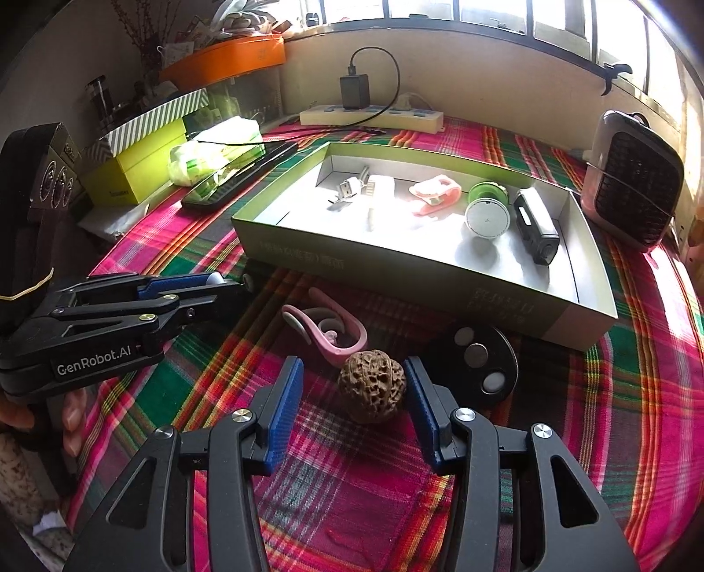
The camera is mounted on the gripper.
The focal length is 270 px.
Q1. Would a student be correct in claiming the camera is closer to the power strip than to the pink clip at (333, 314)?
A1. no

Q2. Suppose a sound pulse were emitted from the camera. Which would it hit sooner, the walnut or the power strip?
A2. the walnut

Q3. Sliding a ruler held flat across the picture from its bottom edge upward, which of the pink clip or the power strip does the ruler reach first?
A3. the pink clip

